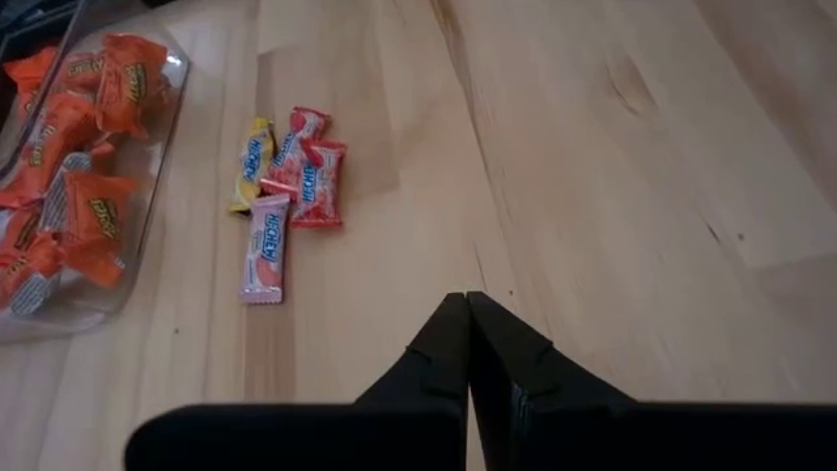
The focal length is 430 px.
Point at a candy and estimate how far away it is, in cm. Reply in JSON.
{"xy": [263, 287], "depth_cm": 22.1}
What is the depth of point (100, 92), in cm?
28.2
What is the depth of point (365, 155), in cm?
24.8
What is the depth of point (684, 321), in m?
0.170
